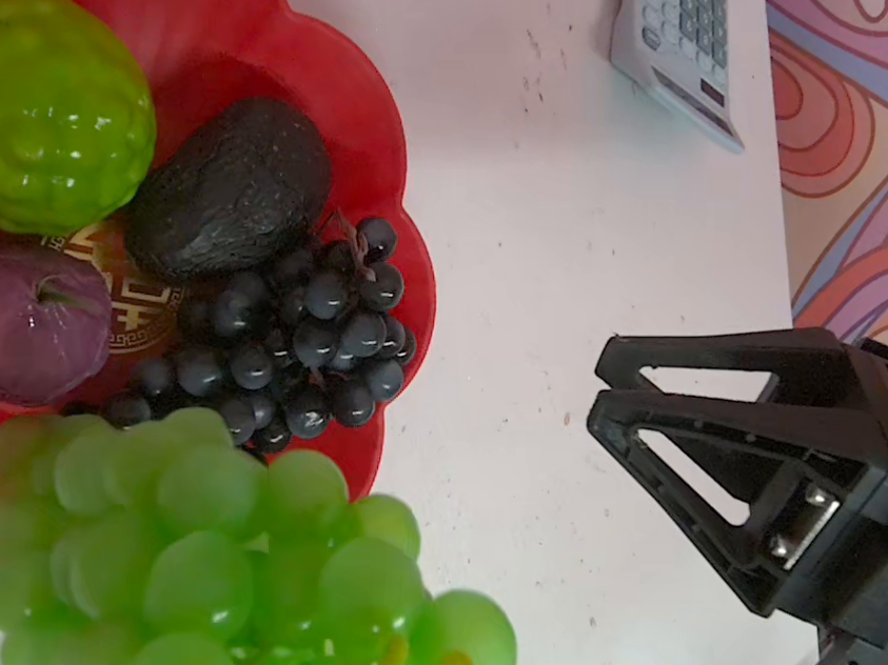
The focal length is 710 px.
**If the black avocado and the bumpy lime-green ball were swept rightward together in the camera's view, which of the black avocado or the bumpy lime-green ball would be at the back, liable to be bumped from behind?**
The bumpy lime-green ball.

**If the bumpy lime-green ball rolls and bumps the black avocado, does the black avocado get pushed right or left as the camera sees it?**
Right.

